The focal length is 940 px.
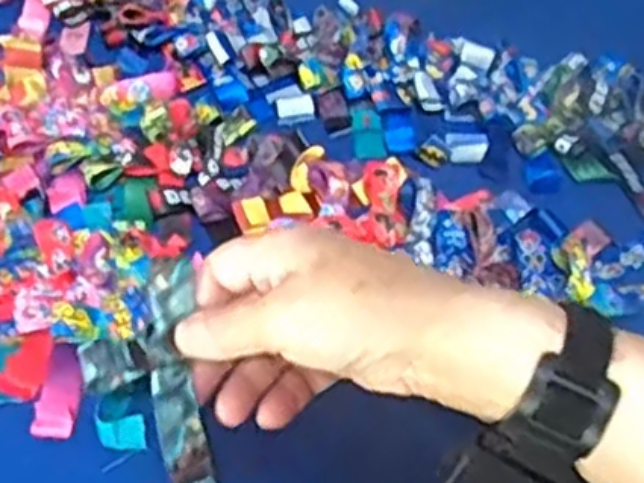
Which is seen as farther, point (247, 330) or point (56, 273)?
point (56, 273)

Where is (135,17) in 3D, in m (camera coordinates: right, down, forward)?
(-0.142, -0.171, 0.713)

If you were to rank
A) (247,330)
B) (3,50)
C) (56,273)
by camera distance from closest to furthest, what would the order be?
(247,330), (56,273), (3,50)

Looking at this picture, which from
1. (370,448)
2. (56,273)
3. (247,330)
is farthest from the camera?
(56,273)

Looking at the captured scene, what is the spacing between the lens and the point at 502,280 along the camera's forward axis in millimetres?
556

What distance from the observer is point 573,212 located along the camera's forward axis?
1.962 ft

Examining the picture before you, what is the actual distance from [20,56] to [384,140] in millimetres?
265

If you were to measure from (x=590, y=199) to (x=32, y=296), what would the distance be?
349mm

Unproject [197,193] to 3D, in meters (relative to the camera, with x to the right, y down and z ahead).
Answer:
(-0.077, -0.030, 0.580)

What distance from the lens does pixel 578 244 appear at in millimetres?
558

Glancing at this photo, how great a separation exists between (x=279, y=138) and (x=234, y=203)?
0.072m

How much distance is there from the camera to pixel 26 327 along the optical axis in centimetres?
51.5

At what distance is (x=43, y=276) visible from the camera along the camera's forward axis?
0.546 meters

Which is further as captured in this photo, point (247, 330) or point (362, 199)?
point (362, 199)

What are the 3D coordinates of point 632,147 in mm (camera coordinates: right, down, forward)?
(202, -61, 612)

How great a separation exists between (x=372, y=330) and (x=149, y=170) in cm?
26.4

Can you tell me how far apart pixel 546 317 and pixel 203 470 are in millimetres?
166

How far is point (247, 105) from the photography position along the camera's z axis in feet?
2.150

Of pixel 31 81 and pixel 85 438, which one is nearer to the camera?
pixel 85 438

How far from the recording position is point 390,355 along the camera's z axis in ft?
1.272

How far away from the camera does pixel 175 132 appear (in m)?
0.622

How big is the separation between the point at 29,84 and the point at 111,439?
29.4 cm

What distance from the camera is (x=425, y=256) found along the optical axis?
567 mm
